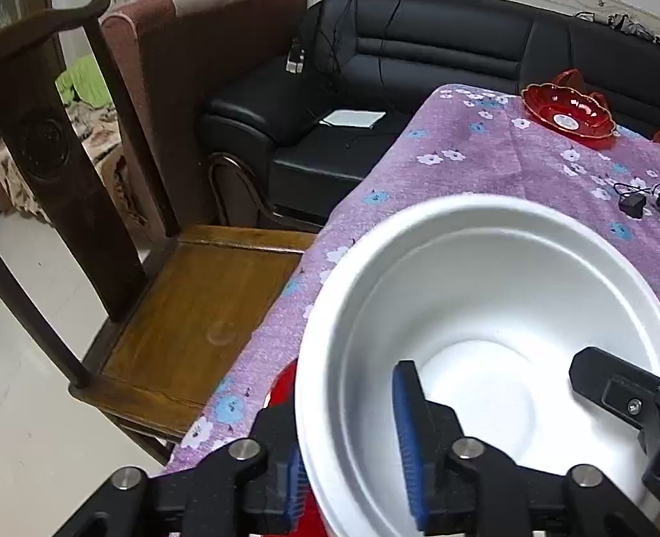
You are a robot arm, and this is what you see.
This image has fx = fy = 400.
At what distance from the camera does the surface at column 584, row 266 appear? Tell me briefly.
Approximately 12.4 cm.
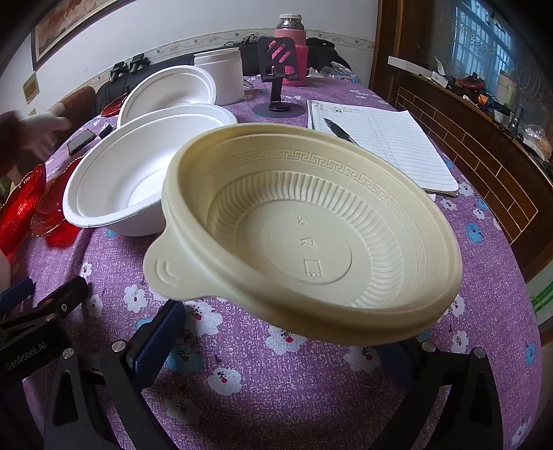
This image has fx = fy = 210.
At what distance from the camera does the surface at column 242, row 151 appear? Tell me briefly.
Approximately 11.4 cm.
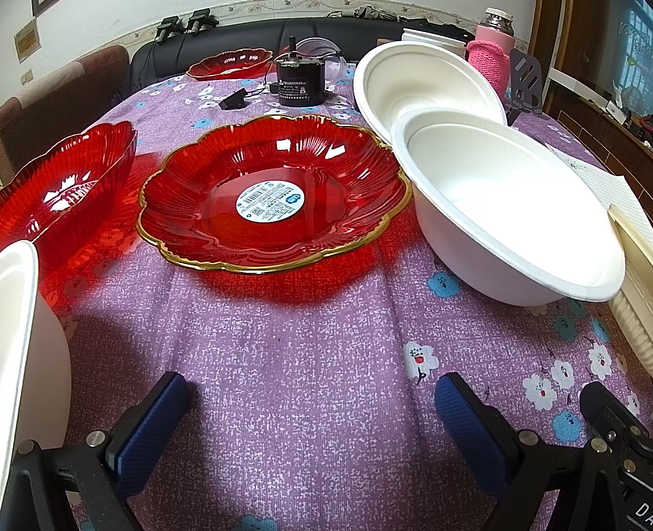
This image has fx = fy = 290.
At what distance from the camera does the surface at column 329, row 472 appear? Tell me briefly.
Approximately 8.5 cm.
